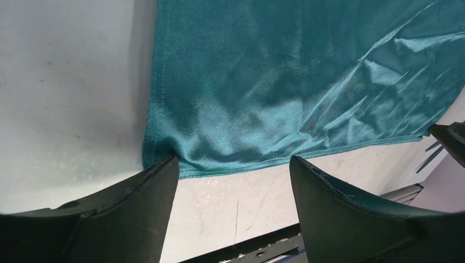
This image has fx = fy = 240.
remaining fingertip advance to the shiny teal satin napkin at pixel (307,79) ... 0.060 m
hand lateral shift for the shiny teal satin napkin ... right: 0.056 m
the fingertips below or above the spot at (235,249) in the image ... above
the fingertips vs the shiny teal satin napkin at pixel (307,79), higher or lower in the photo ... lower
